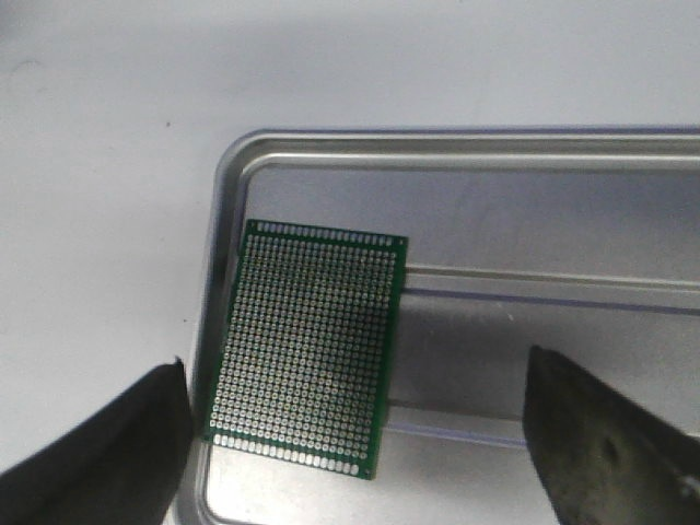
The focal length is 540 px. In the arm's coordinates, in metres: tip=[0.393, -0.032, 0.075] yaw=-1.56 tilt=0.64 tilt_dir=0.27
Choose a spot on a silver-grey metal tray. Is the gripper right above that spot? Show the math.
Silver-grey metal tray: pixel (555, 240)
Spot straight below the gripper: (396, 394)
Error right in the image: about 0.055 m
Error up in the image: about 0.048 m
Image right, in the arm's axes = (cos(yaw), sin(yaw)) = (cos(-1.56), sin(-1.56)) = (0.011, -1.000)
Image up, in the arm's axes = (-sin(yaw), cos(yaw)) = (1.000, 0.011)
Move = error right * image right + error up * image up = 0.055 * (0.011, -1.000) + 0.048 * (1.000, 0.011) = (0.049, -0.054) m
Target = tip + move = (0.393, -0.032) + (0.049, -0.054) = (0.442, -0.086) m
Length of the move = sqrt(0.049^2 + (-0.054)^2) = 0.073 m
Lined up (within 0.02 m)? 0.073 >= 0.02, so no
